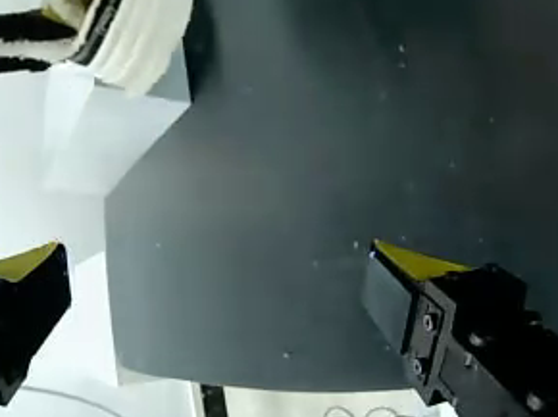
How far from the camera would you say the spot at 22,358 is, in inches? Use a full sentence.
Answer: Relative to the camera, the spot at 22,358 sits at a depth of 3.1 in.
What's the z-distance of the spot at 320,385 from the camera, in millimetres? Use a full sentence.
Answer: The spot at 320,385 appears at a camera distance of 349 mm.
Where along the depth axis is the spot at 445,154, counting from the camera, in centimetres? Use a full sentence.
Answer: In camera coordinates, the spot at 445,154 has a depth of 26.7 cm.
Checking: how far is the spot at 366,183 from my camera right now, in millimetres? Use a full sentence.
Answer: The camera sees the spot at 366,183 at a depth of 320 mm.
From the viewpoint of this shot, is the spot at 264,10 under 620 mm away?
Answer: Yes
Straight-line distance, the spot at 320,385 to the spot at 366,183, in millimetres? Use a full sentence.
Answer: The distance separating the spot at 320,385 and the spot at 366,183 is roughly 187 mm.
